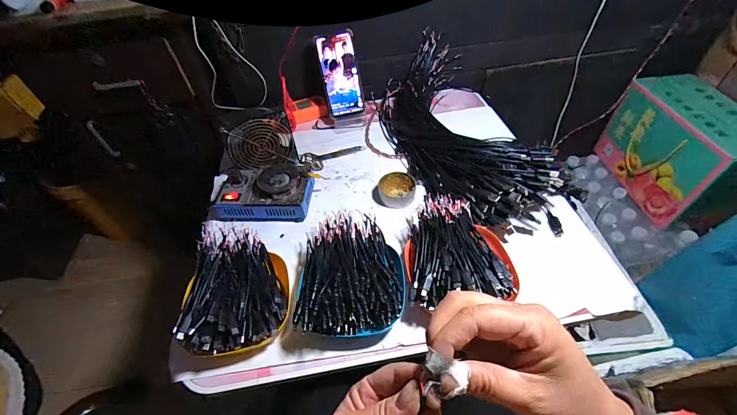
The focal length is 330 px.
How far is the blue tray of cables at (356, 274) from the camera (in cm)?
44.6
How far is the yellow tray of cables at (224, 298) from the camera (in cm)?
44.6
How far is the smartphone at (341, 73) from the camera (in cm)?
68.6
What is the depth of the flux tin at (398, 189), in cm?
57.5
